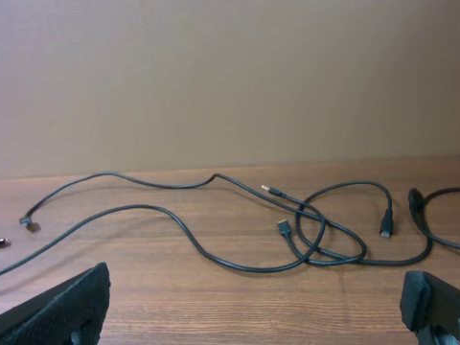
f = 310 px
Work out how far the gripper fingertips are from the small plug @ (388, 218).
36.3 cm away.

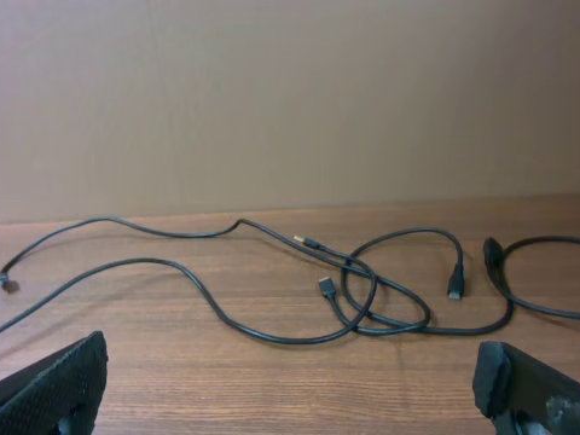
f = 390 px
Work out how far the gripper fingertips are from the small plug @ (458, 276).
36.3 cm away.

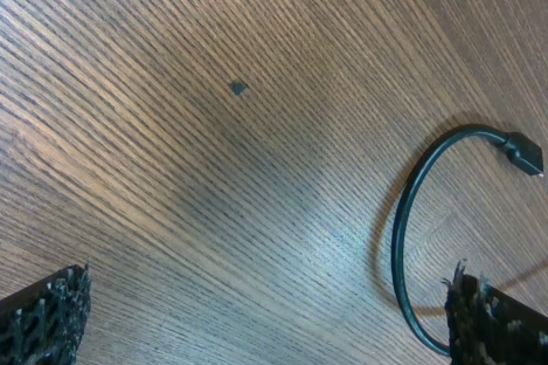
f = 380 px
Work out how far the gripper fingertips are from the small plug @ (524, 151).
15.7 cm away.

